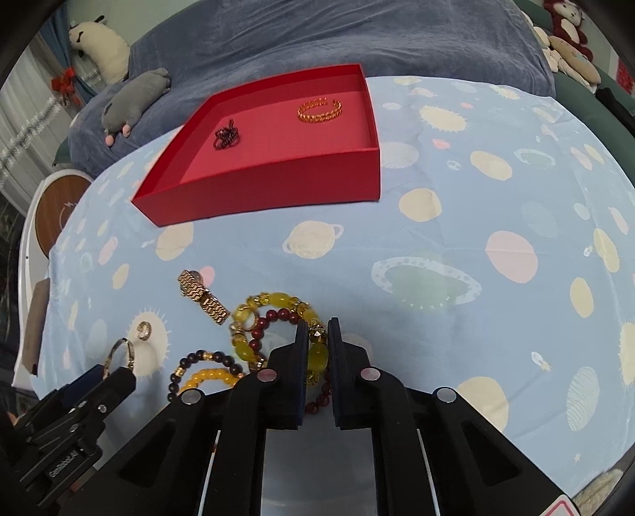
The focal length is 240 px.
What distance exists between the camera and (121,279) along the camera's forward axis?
0.705 feet

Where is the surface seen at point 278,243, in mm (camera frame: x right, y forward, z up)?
(-31, 187, 19)

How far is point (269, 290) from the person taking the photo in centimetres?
16.9

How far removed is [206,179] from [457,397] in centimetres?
20.6

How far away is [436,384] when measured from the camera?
11.8 cm

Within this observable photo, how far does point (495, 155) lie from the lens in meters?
0.191

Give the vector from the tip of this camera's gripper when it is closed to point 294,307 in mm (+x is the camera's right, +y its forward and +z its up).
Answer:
(-16, 27, 11)

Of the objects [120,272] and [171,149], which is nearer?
[120,272]

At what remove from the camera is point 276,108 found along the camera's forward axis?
307 millimetres

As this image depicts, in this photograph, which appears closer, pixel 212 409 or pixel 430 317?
pixel 212 409

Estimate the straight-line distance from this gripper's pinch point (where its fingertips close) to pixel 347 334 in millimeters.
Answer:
23

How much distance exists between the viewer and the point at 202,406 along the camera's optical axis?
0.061 m

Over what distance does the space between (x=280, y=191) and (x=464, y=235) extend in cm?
14.5

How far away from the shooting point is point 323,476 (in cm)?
10.5

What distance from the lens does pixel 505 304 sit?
0.421 ft

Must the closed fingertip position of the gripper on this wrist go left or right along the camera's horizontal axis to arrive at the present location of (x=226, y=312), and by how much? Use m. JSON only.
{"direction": "left", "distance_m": 0.068}

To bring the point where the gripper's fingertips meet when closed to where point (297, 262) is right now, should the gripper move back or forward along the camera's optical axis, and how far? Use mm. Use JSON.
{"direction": "forward", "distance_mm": 46}

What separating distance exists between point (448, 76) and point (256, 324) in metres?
0.923

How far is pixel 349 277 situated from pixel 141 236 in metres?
0.249

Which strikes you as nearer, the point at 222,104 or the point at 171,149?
the point at 171,149

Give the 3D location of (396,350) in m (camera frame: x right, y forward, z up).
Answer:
(0.046, 0.133, -0.048)

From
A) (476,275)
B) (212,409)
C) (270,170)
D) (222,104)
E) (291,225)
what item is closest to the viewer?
(212,409)

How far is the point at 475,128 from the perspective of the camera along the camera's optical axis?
0.710 ft

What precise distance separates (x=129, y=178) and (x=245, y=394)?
0.479m

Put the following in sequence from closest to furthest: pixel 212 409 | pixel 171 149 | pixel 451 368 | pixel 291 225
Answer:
pixel 212 409
pixel 451 368
pixel 291 225
pixel 171 149

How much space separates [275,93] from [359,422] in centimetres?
40.3

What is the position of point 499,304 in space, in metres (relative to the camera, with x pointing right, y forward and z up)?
(0.119, 0.129, -0.024)
